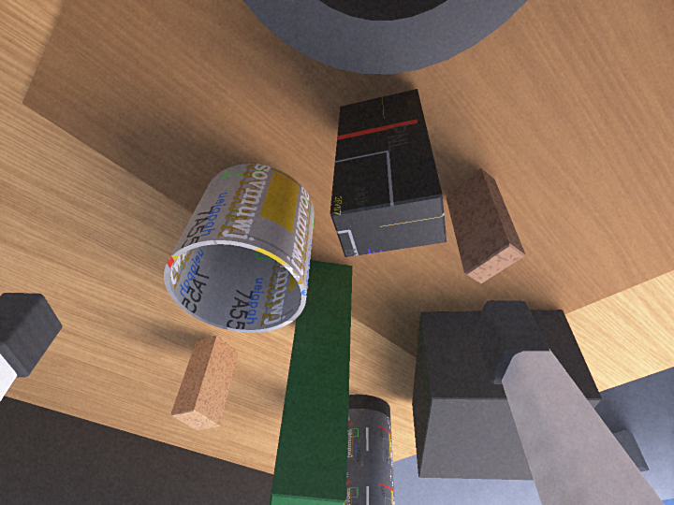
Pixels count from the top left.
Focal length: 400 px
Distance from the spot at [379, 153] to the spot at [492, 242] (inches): 3 inches
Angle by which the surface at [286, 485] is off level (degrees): 90°
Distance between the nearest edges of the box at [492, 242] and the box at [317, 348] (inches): 3 inches
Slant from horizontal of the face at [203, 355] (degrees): 90°
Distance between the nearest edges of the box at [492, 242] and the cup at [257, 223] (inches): 3 inches
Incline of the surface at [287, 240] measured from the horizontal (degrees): 89°
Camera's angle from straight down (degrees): 44°
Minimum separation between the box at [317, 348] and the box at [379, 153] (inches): 4 inches
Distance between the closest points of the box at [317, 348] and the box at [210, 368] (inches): 3 inches
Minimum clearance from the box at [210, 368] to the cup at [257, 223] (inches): 5 inches
